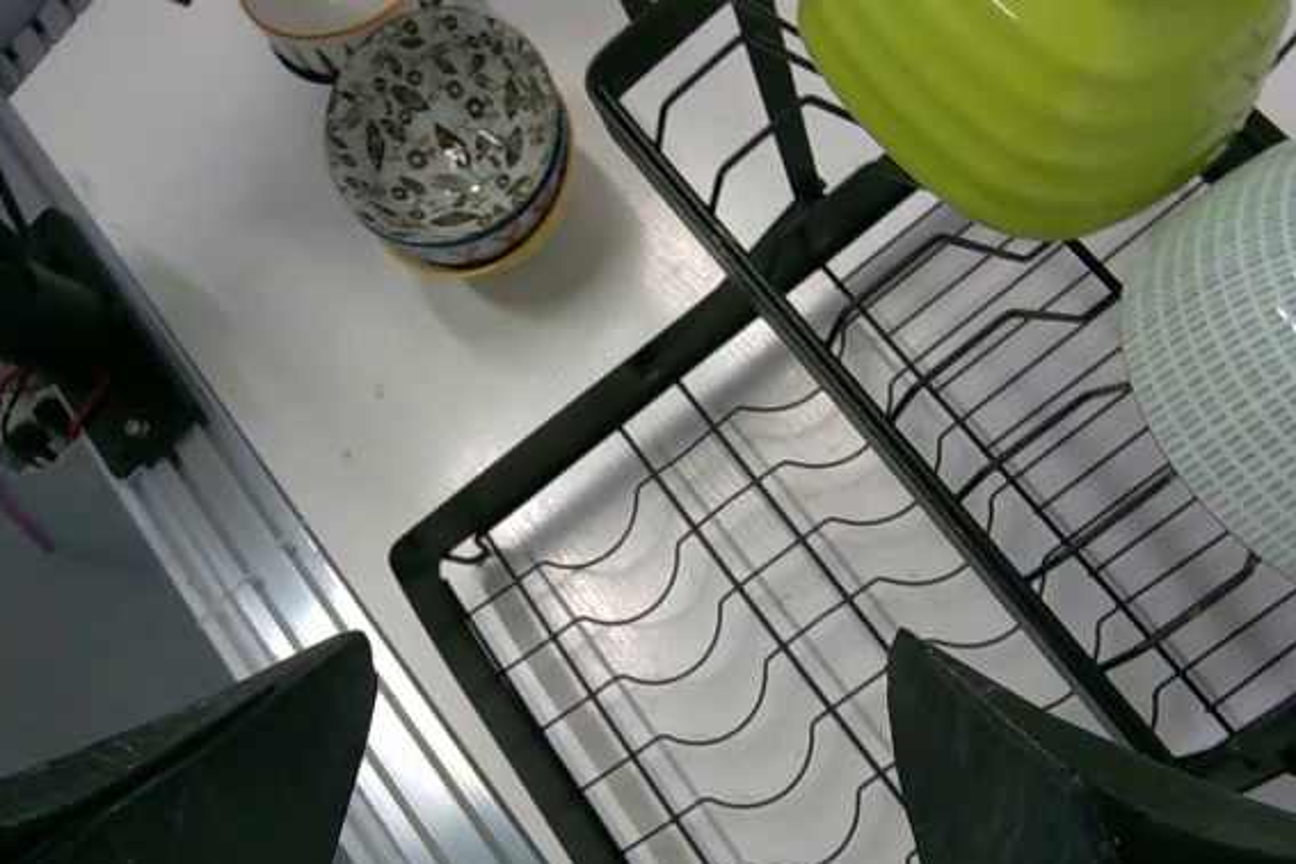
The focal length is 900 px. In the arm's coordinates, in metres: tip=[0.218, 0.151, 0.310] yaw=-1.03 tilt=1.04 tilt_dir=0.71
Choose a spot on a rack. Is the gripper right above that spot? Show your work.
Rack: at (885, 435)
Going straight down, the gripper lands at: (823, 666)
Gap right in the picture ≈ 0.040 m
Gap up in the picture ≈ 0.048 m
Picture right, in the arm's axes = (cos(yaw), sin(yaw)) = (cos(-1.03), sin(-1.03)) = (0.515, -0.857)
Picture up, in the arm's axes = (-sin(yaw), cos(yaw)) = (0.857, 0.515)
Move = gap right · picture right + gap up · picture up = 0.040 · (0.515, -0.857) + 0.048 · (0.857, 0.515) = (0.062, -0.010) m
Goal = tip + move = (0.218, 0.151) + (0.062, -0.010) = (0.280, 0.141) m
Distance to move = √(0.062² + (-0.010)²) = 0.063 m
Lined up (within 0.02 m)? 0.063 ≥ 0.02, so no
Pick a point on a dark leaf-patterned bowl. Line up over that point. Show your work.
Dark leaf-patterned bowl: at (444, 115)
Going straight down, the gripper lands at: (823, 666)
Gap right in the picture ≈ -0.189 m
Gap up in the picture ≈ 0.291 m
Picture right, in the arm's axes = (cos(yaw), sin(yaw)) = (cos(-1.03), sin(-1.03)) = (0.515, -0.857)
Picture up, in the arm's axes = (-sin(yaw), cos(yaw)) = (0.857, 0.515)
Move = gap right · picture right + gap up · picture up = -0.189 · (0.515, -0.857) + 0.291 · (0.857, 0.515) = (0.152, 0.312) m
Goal = tip + move = (0.218, 0.151) + (0.152, 0.312) = (0.370, 0.463) m
Distance to move = √(0.152² + 0.312²) = 0.347 m
Lined up before moving (within 0.02 m)? 0.347 ≥ 0.02, so no
